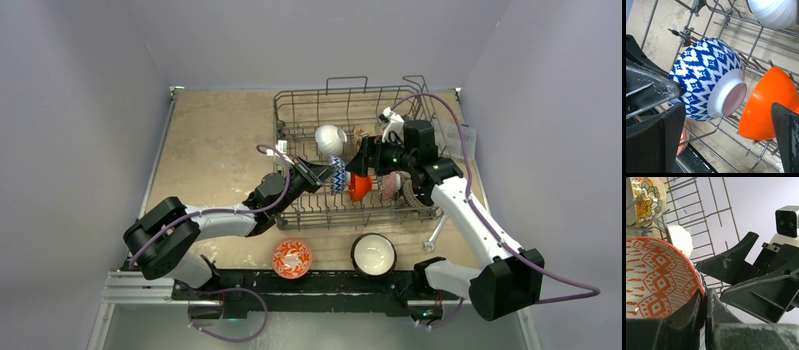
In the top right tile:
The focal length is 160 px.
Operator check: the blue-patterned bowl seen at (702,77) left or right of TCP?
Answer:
Left
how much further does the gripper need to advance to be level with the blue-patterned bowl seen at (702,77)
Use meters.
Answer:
0.029 m
